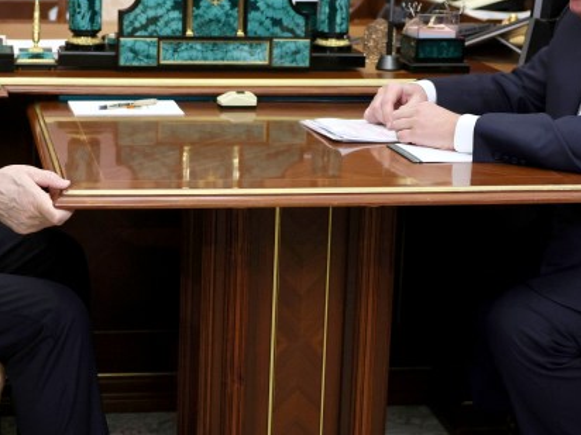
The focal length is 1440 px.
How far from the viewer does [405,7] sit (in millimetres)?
4014

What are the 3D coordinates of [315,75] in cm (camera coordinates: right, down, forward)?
(6, -34, 341)

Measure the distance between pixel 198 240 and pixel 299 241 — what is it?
0.20m

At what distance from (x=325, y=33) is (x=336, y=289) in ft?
3.18

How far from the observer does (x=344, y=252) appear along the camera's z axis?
2.71 m

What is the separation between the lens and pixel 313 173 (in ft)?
8.21

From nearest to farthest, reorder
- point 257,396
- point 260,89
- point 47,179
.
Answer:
point 47,179, point 257,396, point 260,89

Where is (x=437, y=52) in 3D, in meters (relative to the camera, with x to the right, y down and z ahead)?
(0.36, -0.40, 3.53)

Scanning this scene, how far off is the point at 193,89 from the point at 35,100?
37 cm

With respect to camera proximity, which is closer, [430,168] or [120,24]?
[430,168]

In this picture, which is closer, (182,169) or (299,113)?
(182,169)

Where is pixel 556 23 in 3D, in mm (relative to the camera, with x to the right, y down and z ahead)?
(622, -456, 3427)

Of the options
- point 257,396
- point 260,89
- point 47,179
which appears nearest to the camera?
point 47,179

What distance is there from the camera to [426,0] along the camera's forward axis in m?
4.42

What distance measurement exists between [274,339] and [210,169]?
1.30 ft

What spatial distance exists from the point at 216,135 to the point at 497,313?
0.65 m

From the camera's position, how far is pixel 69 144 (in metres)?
2.68

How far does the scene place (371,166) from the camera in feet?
8.50

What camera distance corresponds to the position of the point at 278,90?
3293 mm

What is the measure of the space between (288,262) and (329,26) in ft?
3.20

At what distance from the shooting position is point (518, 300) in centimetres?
285

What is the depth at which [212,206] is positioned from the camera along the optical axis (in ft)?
7.58

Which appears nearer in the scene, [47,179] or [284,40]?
[47,179]
